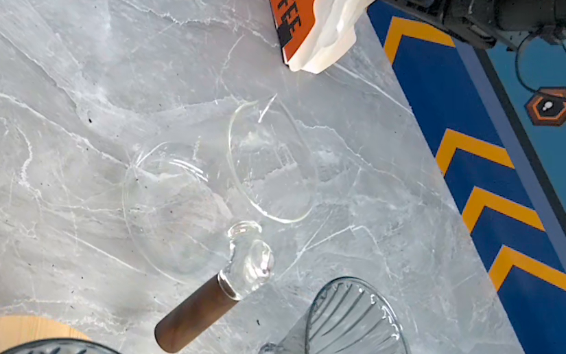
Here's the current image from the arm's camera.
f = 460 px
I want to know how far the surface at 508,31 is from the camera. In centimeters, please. Roughly 47.8 cm.
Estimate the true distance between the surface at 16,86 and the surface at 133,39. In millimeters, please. Just about 124 mm.
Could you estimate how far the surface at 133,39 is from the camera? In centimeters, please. It's roughly 39.9 cm from the lens.
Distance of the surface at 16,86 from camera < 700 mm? yes
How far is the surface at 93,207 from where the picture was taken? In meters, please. Roughly 0.317 m.
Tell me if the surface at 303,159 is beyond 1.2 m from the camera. no
